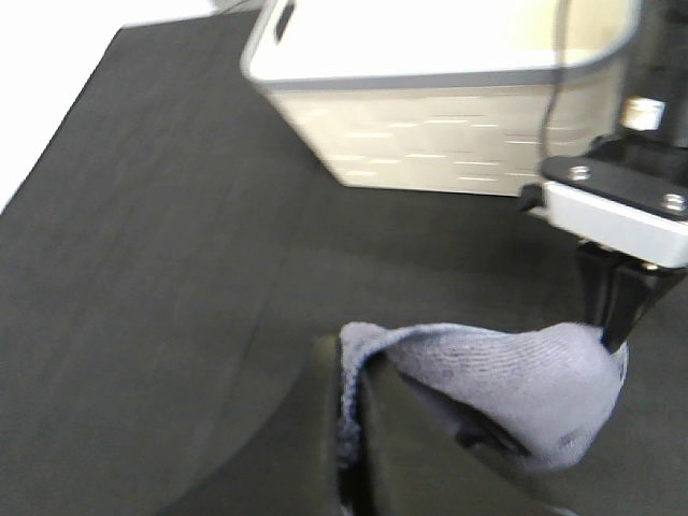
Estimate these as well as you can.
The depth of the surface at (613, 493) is 429 millimeters.
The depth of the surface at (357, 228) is 649 millimeters.
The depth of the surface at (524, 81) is 420 millimeters.
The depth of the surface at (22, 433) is 673 millimeters.
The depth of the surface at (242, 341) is 627 millimeters.
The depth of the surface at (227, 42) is 954 millimeters.
